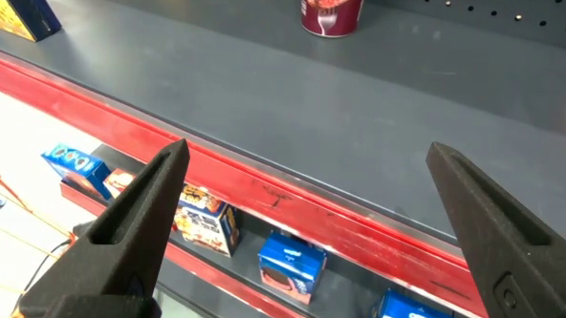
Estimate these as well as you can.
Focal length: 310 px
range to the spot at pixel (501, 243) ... 7.9 centimetres
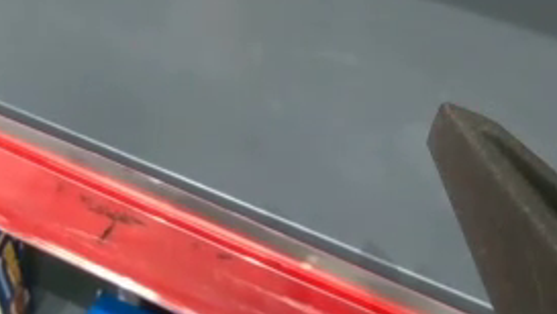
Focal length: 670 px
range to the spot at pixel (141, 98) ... 27.0 centimetres
